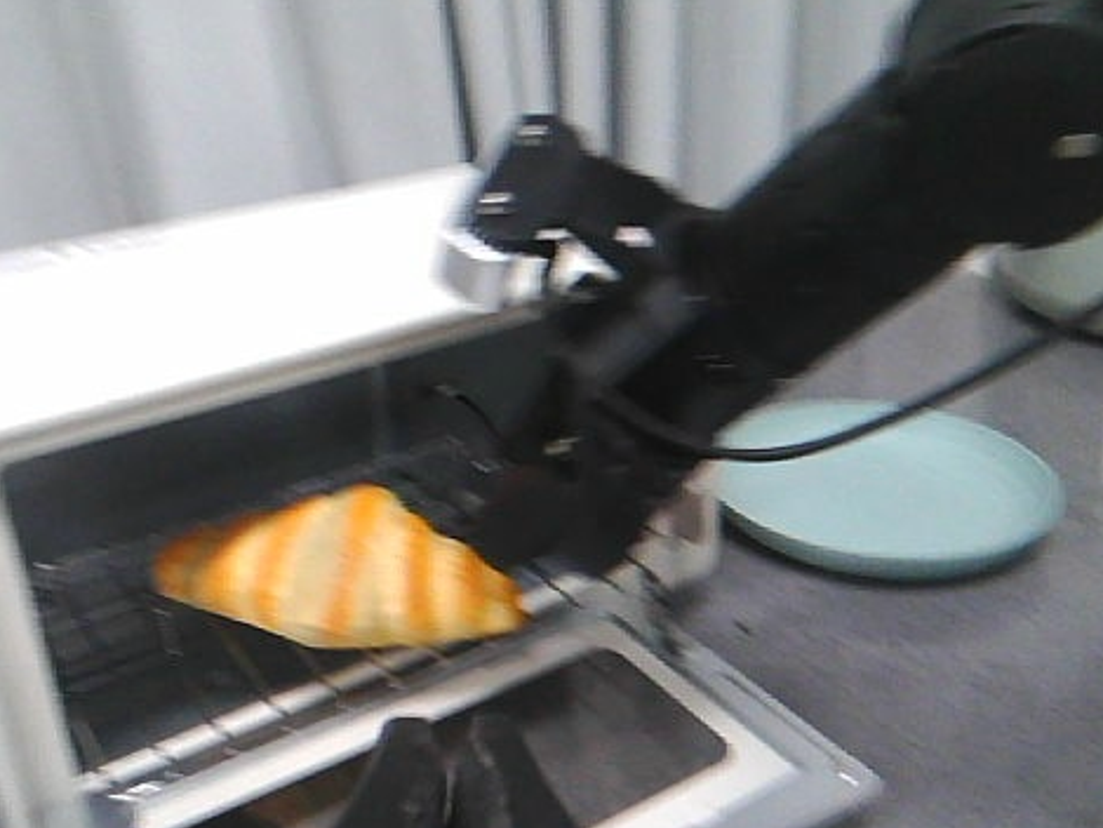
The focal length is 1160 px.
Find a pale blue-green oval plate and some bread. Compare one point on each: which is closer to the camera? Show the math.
Pale blue-green oval plate: at (934, 495), depth: about 70.6 cm
Bread: at (335, 570), depth: about 45.2 cm
Compare the depths: 45.2 < 70.6
Answer: bread
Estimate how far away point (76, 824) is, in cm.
43.6
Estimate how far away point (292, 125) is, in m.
0.660
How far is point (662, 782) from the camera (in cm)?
49.3
